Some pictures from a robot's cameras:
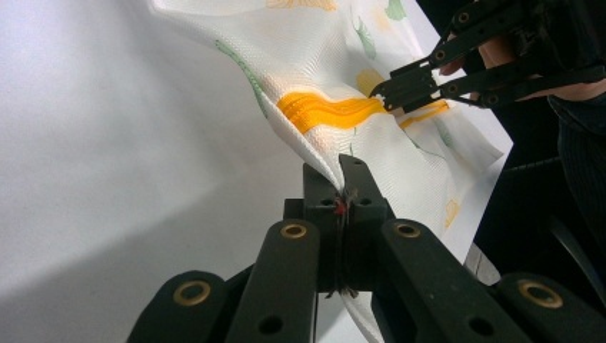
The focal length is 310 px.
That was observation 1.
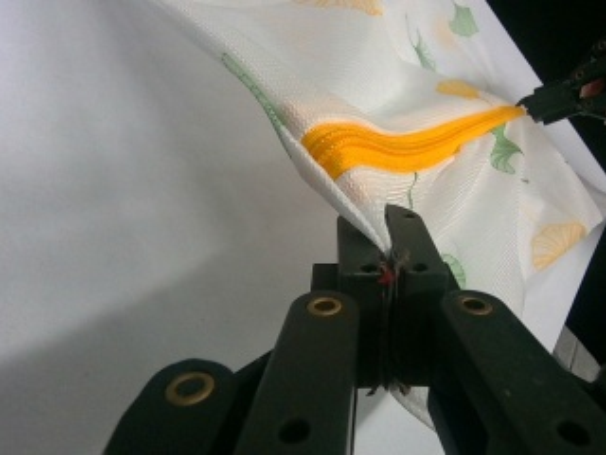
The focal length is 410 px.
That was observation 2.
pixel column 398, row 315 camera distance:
3.1 in
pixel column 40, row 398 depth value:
3.5 in
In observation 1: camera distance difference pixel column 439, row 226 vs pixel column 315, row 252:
6.9 in
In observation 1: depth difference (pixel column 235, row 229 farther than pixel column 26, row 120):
1.2 in
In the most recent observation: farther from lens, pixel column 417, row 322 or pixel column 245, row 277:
pixel column 245, row 277
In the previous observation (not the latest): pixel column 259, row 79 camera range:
4.5 in
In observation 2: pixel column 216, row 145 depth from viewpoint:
5.8 in
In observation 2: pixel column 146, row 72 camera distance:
5.5 in
